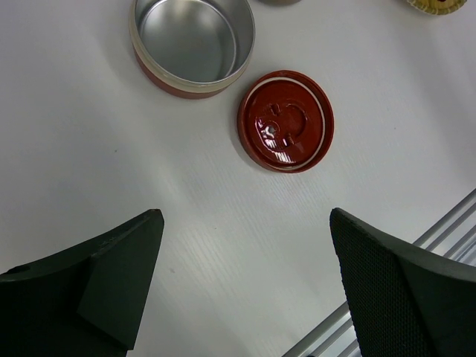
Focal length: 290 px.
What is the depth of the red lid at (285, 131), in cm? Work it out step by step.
Physical span ≈ 11.6 cm
Edges: (285, 71), (285, 172)
Span in pixels = 172 - 71 = 101 px
Depth = focal length * physical span / span in pixels = 290 * 11.6 / 101 = 33.3 cm
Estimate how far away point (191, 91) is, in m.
0.271
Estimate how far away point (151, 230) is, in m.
0.134
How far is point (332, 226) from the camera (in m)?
0.146
